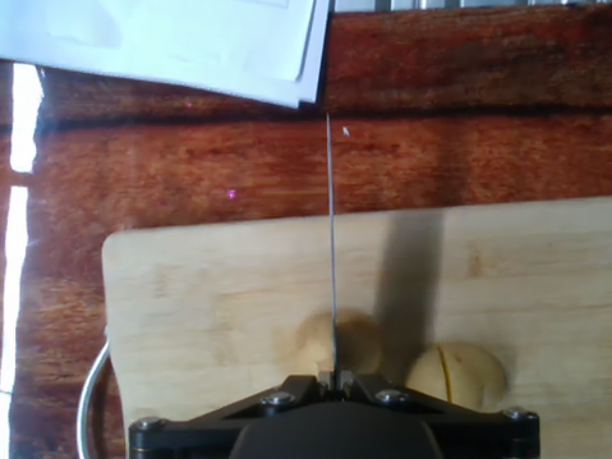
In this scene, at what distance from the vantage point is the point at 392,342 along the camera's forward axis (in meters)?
0.312

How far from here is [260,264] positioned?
1.047ft

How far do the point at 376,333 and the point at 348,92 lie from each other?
137mm

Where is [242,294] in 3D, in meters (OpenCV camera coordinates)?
(-0.035, 0.036, 0.320)

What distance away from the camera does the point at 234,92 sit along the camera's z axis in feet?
1.098

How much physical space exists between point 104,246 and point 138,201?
0.106 feet

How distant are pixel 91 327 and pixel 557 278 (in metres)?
0.265

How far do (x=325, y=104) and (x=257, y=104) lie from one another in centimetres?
3.9

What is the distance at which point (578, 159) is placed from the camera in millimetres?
318

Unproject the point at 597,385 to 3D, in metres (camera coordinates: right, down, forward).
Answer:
(0.156, 0.084, 0.302)

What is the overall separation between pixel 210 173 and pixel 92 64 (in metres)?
0.092

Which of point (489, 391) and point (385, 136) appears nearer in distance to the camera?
point (489, 391)

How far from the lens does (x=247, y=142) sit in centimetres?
33.6

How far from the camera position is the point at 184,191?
0.340 meters

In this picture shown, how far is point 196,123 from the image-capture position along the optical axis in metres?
0.339

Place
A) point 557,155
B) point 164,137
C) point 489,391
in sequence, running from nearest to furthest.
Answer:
point 489,391 < point 557,155 < point 164,137

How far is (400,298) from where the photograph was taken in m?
0.312

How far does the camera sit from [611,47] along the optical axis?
0.316 metres

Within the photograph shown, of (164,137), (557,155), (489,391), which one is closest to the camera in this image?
(489,391)

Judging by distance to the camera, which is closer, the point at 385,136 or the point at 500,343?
the point at 500,343

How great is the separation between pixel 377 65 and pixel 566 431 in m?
0.227

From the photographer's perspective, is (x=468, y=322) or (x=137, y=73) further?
(x=137, y=73)

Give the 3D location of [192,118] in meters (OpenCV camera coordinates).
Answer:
(-0.065, -0.064, 0.339)
